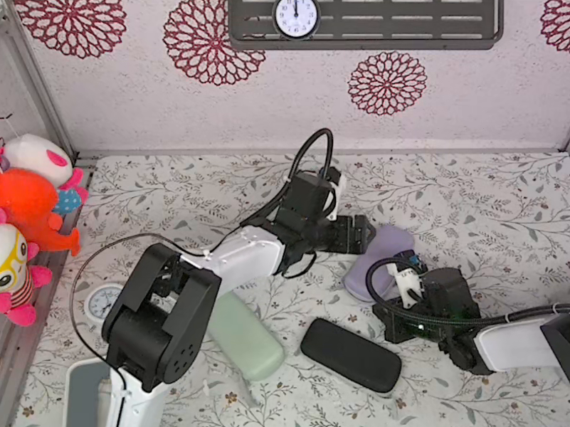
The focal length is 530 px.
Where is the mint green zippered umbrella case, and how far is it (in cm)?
(254, 348), 91.0 cm
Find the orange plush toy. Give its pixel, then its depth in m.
(13, 196), 0.916 m
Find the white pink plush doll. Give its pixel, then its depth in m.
(28, 152), 0.961 m
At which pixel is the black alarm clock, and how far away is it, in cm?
(297, 15), 92.0 cm
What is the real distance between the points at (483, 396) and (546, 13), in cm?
72.4
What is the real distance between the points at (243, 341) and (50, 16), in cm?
71.2
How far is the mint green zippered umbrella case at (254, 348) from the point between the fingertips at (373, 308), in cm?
22.9
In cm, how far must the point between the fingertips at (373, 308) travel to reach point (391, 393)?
15.9
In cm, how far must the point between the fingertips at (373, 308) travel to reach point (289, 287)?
16.3
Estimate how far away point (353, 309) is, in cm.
98.9
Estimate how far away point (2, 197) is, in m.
0.897
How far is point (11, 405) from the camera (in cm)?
89.1
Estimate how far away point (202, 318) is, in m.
0.564
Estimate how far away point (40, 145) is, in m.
0.960
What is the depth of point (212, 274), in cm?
57.5
